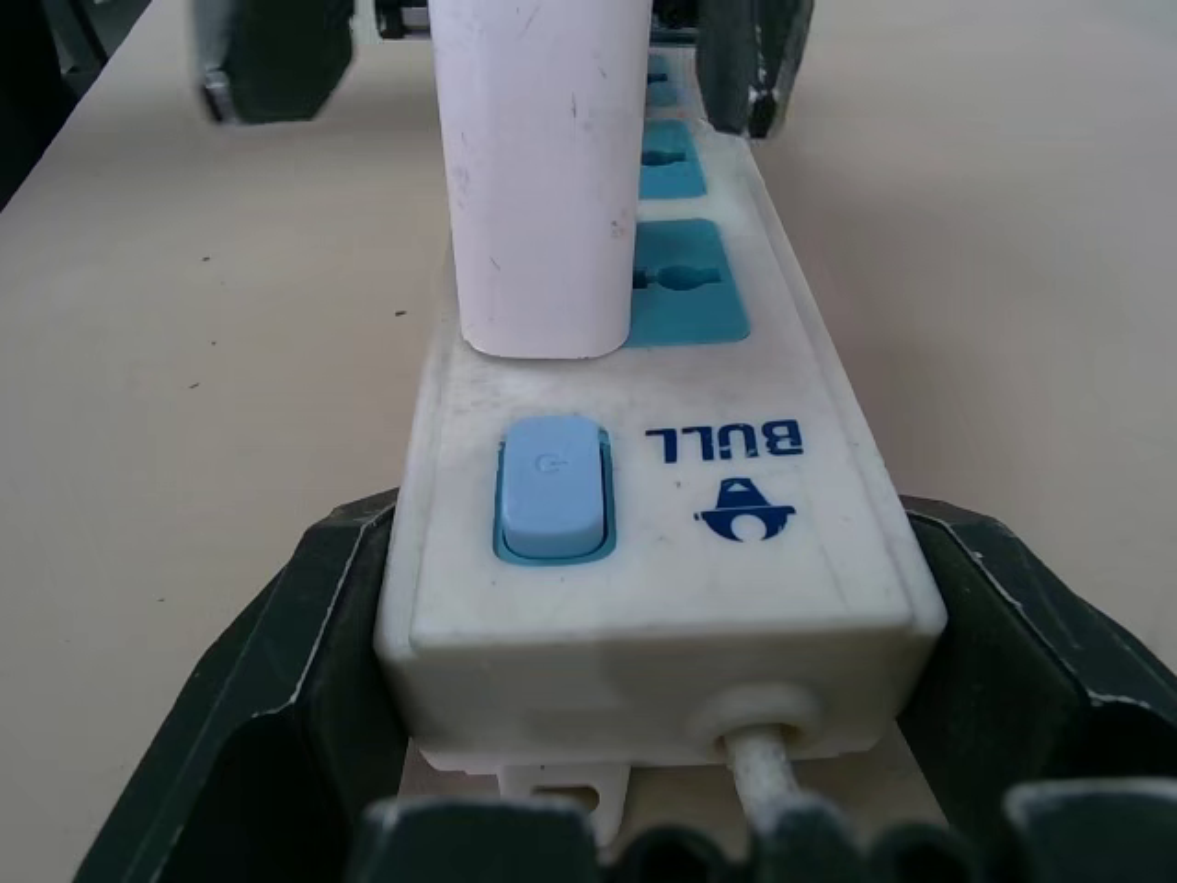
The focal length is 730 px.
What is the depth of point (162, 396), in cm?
14.2
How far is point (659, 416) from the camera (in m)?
0.085
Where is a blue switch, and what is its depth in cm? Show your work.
Location: (547, 486)
Endpoints: (497, 489), (611, 489)
Span in pixels = 611 − 497 = 114 px
True span ≈ 1.2 cm
Distance from the camera = focal length × true span / span in pixels = 730 × 1.2 / 114 = 7.7 cm
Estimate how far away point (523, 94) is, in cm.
7.3
